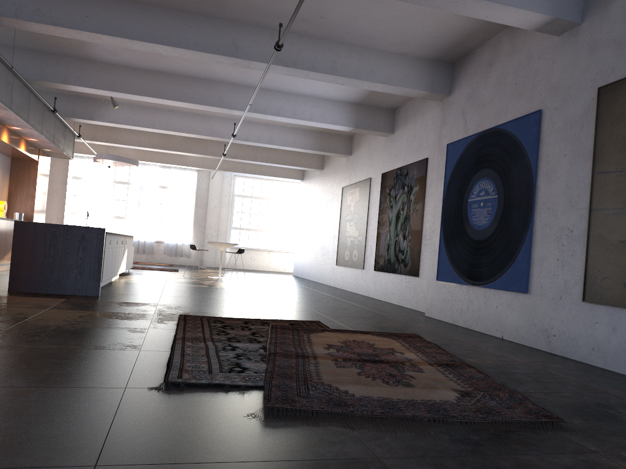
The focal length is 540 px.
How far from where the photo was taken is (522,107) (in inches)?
258

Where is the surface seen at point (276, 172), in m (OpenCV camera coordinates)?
(-2.12, -2.64, 19.33)

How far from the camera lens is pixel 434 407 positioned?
305 cm

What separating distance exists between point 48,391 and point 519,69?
6.14 metres

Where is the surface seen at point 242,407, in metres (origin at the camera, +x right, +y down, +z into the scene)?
(-0.49, 0.85, 2.85)

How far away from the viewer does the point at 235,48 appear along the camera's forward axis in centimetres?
753

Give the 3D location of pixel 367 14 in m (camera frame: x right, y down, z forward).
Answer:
(0.41, -2.99, 6.98)

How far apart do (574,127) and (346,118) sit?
19.6 ft

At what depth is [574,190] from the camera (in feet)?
18.3

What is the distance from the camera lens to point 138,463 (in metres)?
2.02

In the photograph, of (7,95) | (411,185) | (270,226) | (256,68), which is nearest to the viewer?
(256,68)

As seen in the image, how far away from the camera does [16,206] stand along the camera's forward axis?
40.0 ft

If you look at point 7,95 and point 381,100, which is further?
point 381,100

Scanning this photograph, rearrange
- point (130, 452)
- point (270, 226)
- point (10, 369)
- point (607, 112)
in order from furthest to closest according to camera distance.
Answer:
point (270, 226) → point (607, 112) → point (10, 369) → point (130, 452)

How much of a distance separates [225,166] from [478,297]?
1346 cm

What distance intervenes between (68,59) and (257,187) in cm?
1272

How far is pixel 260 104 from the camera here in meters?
10.5

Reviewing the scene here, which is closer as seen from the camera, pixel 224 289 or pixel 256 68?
pixel 256 68

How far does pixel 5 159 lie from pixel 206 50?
7.01 metres

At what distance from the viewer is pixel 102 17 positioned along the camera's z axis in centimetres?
706

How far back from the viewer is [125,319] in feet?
18.5

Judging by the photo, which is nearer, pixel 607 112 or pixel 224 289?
pixel 607 112

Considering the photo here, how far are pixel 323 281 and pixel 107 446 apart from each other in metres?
13.5
